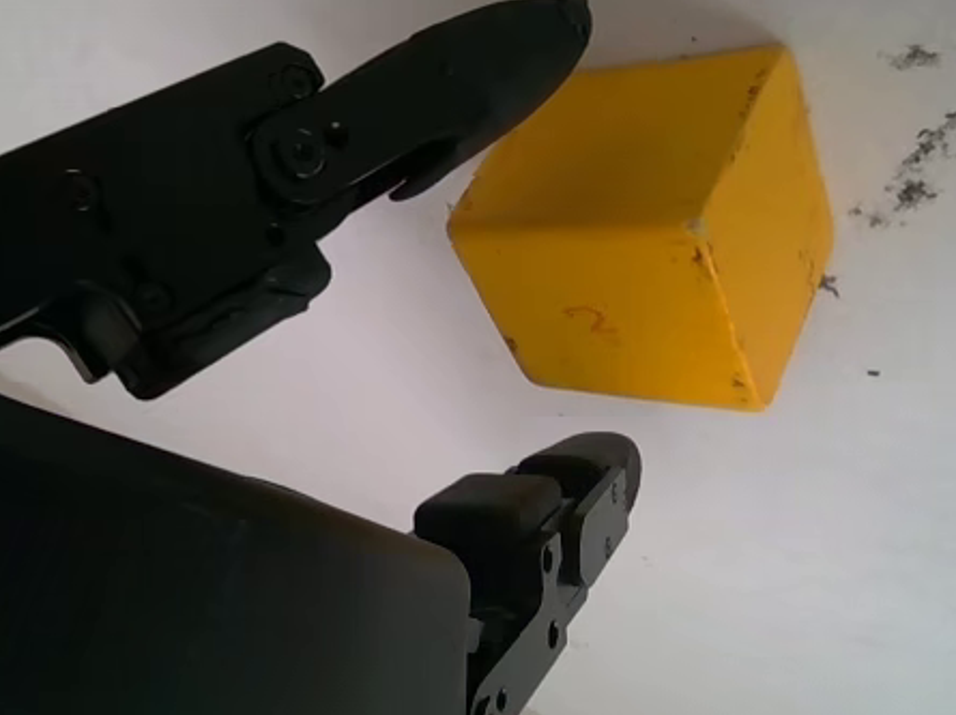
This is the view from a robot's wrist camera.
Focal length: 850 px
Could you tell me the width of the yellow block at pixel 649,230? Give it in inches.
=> about 2.8 in
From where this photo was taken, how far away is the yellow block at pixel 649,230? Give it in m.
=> about 0.127 m
